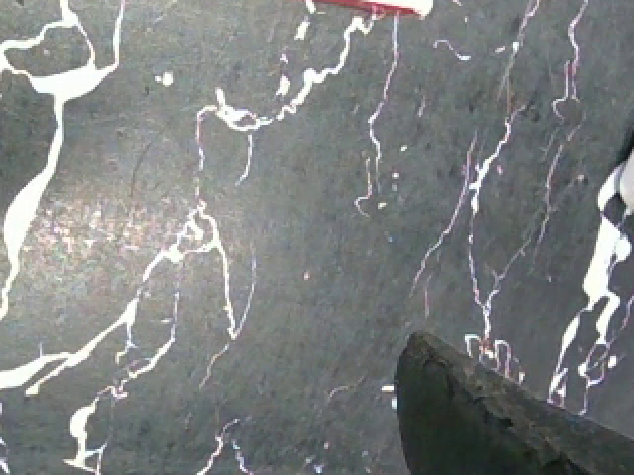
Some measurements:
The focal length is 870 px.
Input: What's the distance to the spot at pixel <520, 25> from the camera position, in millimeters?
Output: Roughly 258mm
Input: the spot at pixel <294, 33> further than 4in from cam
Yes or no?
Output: Yes
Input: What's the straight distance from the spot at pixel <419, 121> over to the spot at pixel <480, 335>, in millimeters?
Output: Roughly 77mm
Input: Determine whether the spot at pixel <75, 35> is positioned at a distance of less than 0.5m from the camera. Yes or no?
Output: Yes
